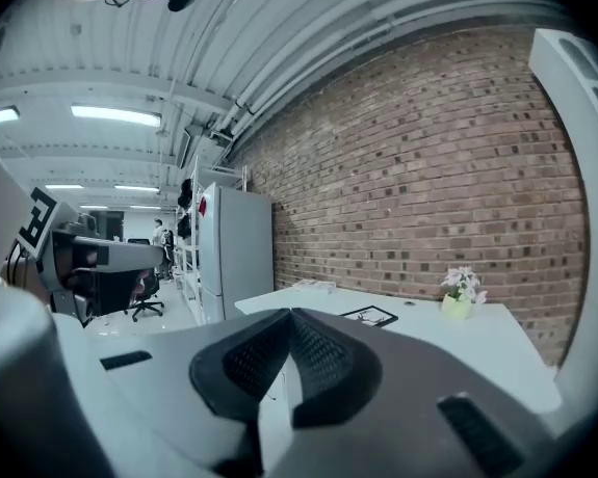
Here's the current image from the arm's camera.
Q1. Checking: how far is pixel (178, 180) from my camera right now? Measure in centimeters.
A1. About 364.8cm from the camera.

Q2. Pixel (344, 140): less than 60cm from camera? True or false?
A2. False

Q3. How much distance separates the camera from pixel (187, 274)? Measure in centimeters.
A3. The camera is 192.1cm from pixel (187, 274).

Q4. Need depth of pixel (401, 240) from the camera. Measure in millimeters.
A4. It's about 765mm away.

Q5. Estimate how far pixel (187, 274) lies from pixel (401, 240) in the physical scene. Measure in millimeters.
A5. Close to 2491mm.

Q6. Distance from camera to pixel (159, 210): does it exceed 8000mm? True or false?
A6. False

